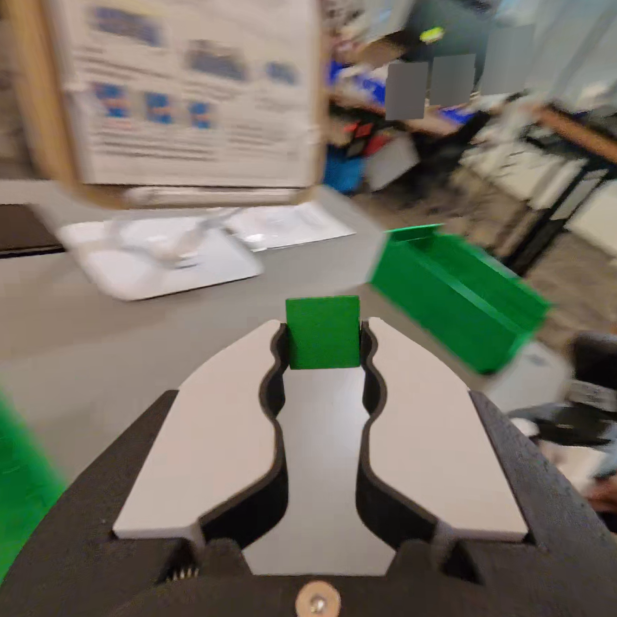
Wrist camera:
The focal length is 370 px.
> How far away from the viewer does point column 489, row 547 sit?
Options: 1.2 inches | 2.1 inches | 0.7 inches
2.1 inches
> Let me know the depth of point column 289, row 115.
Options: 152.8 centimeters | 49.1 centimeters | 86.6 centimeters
49.1 centimeters
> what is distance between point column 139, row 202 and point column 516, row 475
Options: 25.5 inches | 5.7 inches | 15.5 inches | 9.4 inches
15.5 inches
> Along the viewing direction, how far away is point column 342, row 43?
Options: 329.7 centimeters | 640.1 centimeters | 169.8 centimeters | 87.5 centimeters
329.7 centimeters
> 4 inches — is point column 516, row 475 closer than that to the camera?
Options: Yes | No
Yes
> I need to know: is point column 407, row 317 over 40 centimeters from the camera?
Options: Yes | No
Yes
